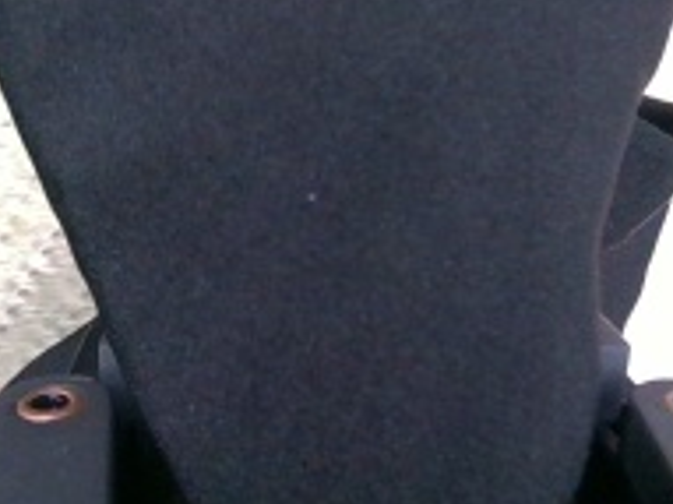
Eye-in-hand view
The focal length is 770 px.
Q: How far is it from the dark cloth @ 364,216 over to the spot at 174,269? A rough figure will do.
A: 2cm.
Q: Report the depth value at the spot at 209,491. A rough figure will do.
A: 7cm.
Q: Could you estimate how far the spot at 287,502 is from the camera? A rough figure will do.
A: 7cm.
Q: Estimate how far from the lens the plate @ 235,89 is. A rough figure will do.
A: I can't find the plate in this picture.
